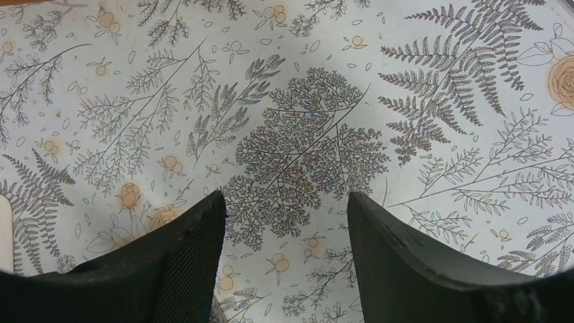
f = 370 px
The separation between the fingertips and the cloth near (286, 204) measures 142 millimeters.
